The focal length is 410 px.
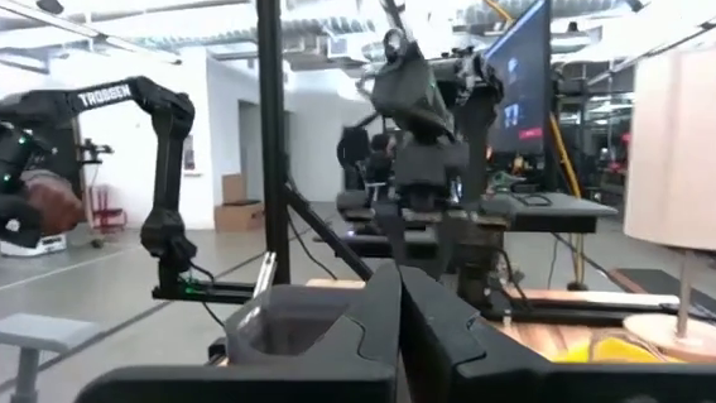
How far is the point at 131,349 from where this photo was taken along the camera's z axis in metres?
2.453

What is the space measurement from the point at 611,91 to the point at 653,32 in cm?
74.0

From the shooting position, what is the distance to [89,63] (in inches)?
214.69

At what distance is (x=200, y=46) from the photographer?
5520 millimetres

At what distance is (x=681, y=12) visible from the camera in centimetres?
419.1

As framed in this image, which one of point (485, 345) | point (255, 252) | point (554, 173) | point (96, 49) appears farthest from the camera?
point (96, 49)

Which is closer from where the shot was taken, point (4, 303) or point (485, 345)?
point (485, 345)

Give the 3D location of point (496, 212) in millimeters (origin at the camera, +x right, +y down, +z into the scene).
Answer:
(147, 12, 431)

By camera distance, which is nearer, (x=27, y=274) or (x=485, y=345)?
(x=485, y=345)

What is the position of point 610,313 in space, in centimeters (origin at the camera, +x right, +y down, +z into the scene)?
(42.3, 18.8, 67.0)

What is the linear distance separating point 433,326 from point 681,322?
2.211 feet

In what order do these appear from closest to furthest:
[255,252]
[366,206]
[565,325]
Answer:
1. [366,206]
2. [565,325]
3. [255,252]

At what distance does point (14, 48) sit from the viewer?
16.426 feet

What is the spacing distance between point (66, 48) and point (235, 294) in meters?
6.174

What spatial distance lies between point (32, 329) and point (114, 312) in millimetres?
2431

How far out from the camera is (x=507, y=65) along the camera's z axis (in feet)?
3.947

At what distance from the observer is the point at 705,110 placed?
0.476 m

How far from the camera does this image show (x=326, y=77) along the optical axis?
17.821 ft

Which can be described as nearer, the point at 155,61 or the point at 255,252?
the point at 255,252

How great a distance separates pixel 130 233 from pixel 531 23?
5869 mm

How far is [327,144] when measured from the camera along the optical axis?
17.894ft

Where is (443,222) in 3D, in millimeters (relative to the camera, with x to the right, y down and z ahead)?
(87, 22, 414)

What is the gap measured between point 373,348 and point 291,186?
72.1 cm
